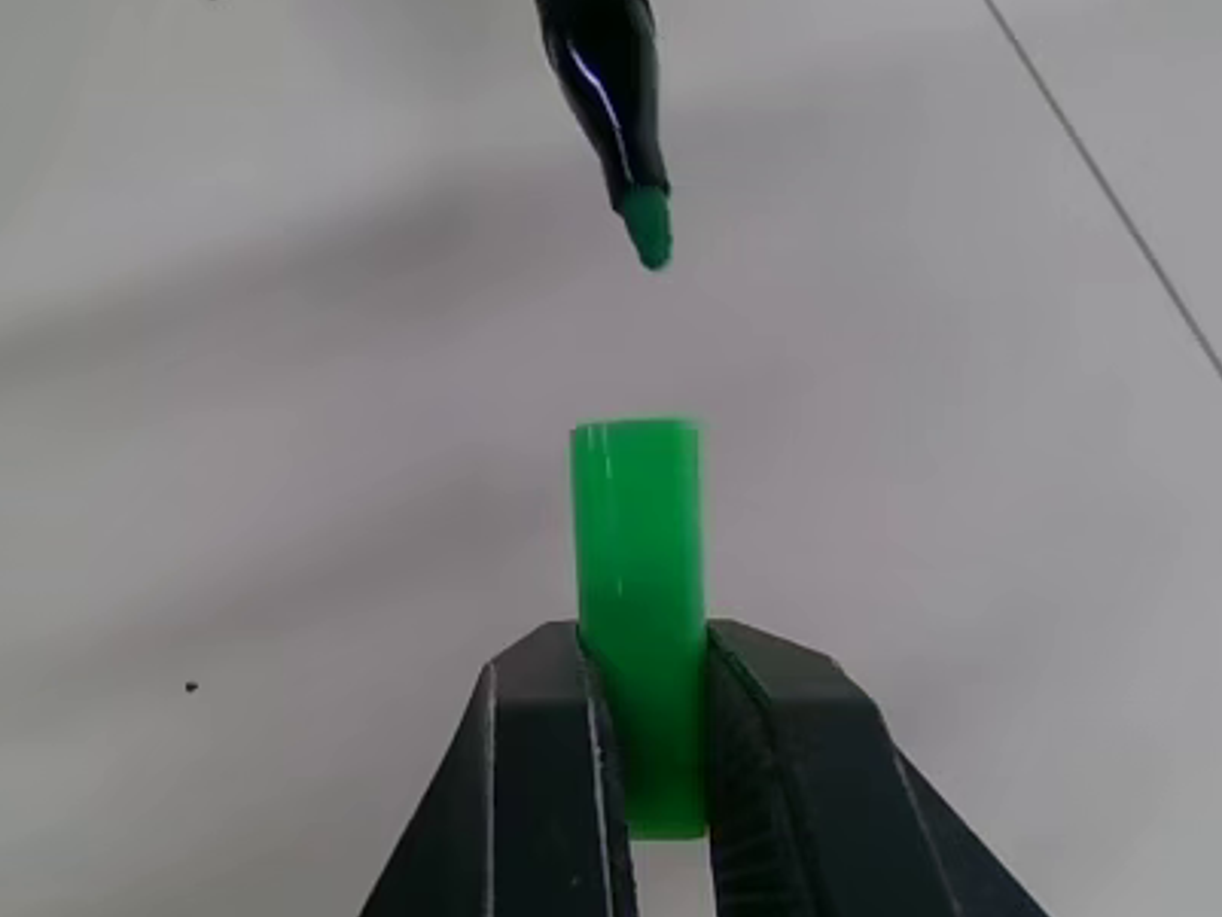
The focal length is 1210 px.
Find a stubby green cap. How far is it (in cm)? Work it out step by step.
Position in the image: (641, 592)
Opposite edges: (635, 418), (649, 839)
Size in the image = √((649 - 635)² + (839 - 418)²) = 421 px
Physical size ≈ 3.3 cm
Distance from the camera = focal length · physical size / size in the image = 1210 · 3.3 / 421 = 9.5 cm
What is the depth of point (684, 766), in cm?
9.2
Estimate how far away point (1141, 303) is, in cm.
27.6
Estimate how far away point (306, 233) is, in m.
0.21
